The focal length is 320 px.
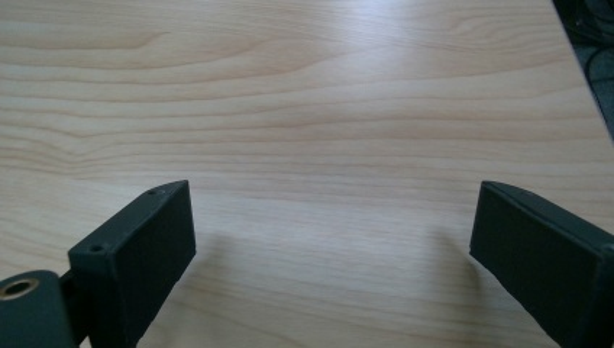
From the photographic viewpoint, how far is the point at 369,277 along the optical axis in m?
0.100

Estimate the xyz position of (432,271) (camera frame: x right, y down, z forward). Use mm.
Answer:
(41, 32, 101)

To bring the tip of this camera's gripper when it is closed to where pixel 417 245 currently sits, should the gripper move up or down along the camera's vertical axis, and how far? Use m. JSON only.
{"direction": "down", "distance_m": 0.018}

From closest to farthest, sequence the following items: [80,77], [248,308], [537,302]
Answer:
[537,302] → [248,308] → [80,77]

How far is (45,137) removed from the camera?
12.9 cm

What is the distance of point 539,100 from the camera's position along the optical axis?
135mm

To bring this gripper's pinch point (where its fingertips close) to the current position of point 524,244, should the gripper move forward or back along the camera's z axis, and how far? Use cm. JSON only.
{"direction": "back", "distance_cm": 4.2}

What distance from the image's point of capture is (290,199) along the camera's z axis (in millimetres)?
114

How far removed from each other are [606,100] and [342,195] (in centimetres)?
141.0

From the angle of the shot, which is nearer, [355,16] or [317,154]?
[317,154]

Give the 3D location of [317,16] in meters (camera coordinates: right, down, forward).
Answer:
(0.006, -0.082, 0.164)

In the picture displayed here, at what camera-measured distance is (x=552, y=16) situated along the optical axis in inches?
6.42

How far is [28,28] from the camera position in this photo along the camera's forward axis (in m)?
0.163

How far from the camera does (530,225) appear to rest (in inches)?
2.70

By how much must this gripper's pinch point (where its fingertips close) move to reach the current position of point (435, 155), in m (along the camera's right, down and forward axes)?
(0.041, -0.013, 0.010)

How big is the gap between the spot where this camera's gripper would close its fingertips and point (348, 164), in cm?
1.5

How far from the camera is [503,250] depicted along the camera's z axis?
77 millimetres

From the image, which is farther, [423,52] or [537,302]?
[423,52]

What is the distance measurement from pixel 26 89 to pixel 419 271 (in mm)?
182

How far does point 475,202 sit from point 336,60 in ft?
0.285

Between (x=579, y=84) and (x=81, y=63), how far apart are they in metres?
0.231

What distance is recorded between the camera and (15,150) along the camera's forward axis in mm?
126

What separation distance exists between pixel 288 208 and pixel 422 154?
0.183 feet

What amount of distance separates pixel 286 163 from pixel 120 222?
6.5 cm

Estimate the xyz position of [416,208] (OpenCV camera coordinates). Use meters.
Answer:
(0.039, 0.012, 0.112)

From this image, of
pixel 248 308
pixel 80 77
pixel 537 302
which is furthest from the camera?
pixel 80 77

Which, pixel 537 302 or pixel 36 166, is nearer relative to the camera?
pixel 537 302
